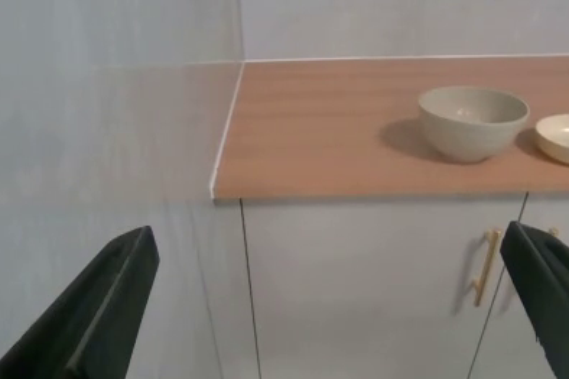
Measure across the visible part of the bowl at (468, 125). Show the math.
Real size ≈ 12.2 cm
Opposite edges: (422, 125), (523, 125)
Size in the image = 523 − 422 = 101 px
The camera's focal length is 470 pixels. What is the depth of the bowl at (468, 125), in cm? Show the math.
Distance = focal length × real size / size in the image = 470 × 12.2 / 101 = 56.8 cm
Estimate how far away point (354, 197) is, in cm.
58.0
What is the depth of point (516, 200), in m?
0.602
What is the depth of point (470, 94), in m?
0.672
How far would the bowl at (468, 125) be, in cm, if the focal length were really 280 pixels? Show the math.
Distance = focal length × real size / size in the image = 280 × 12.2 / 101 = 33.8 cm
